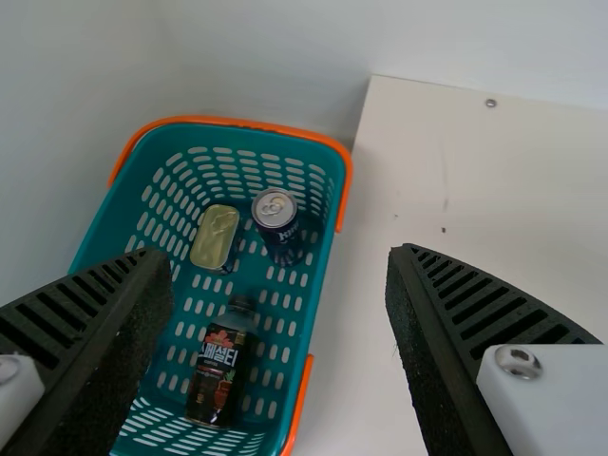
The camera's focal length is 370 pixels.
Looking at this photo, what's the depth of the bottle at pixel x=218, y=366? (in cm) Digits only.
45.8

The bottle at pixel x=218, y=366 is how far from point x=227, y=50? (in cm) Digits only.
46.0

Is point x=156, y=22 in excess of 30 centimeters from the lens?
Yes.

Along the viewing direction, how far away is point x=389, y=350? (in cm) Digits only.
38.9

